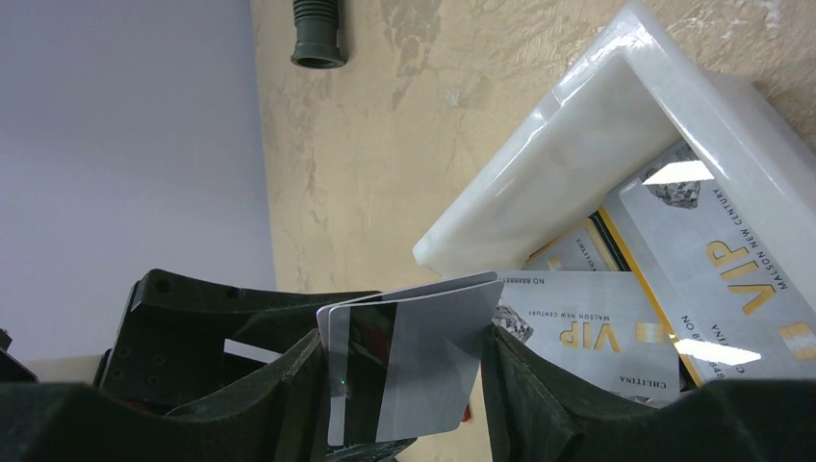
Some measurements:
Centering the tool tip on the white credit card at <582, 312> calls for a sideways translation of 8.1 cm to the right.
Along the tool axis, the white credit card at <582, 312> sits beyond the tool tip by 2.7 cm.
